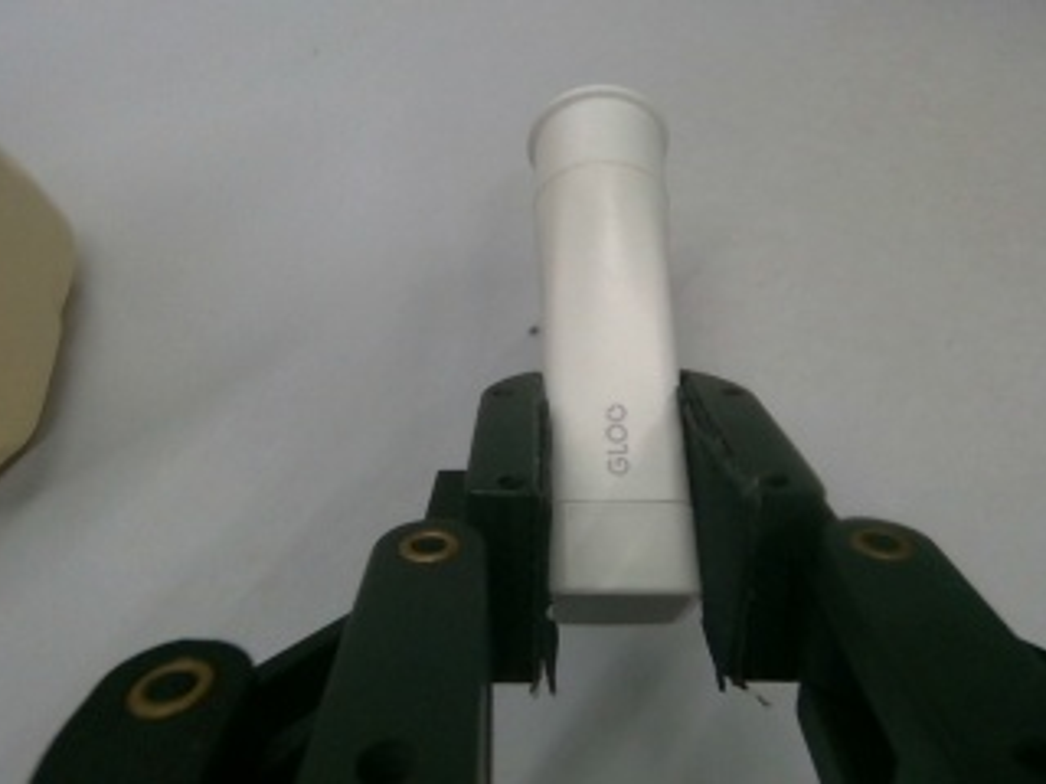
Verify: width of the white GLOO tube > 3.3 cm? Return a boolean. false
